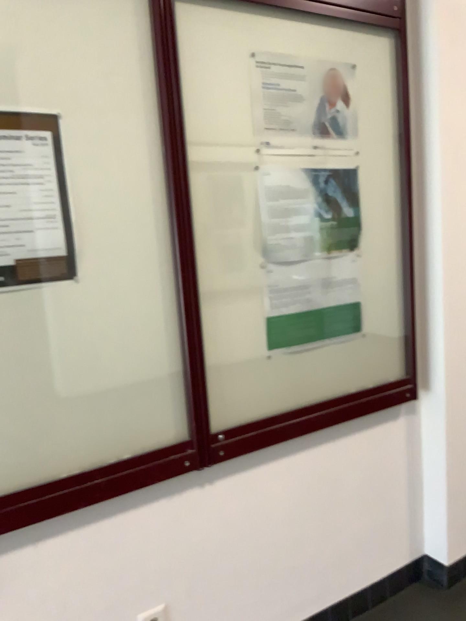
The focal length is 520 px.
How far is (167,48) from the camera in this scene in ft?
4.48

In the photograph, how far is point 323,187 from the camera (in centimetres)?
171

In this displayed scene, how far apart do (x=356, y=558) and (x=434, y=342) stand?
2.87 ft

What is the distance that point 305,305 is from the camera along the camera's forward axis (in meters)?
1.73

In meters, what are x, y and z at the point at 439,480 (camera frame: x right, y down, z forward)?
(0.81, 0.68, 2.06)

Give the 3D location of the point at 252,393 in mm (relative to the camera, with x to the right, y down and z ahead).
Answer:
(58, 267, 1654)

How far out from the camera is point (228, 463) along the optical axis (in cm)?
165

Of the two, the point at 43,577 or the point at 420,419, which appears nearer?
the point at 43,577

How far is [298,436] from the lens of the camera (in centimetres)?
179

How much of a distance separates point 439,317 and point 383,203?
1.56 feet

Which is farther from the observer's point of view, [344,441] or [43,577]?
[344,441]

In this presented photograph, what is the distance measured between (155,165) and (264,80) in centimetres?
45

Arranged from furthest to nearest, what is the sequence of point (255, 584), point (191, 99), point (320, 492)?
point (320, 492) > point (255, 584) > point (191, 99)

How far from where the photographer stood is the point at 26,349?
1284mm

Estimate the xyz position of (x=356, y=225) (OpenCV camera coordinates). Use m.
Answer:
(0.43, -0.29, 1.81)

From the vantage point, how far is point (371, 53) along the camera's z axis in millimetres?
1792

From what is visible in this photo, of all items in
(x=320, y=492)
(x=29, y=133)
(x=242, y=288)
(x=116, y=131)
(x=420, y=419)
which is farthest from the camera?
(x=420, y=419)

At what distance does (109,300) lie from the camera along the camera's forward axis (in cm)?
138

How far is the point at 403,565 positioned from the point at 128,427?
4.58 feet

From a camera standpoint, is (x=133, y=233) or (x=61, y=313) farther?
(x=133, y=233)

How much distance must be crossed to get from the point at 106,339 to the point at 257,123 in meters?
0.78

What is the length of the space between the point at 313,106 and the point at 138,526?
1.39m

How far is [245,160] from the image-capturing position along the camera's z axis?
5.13ft
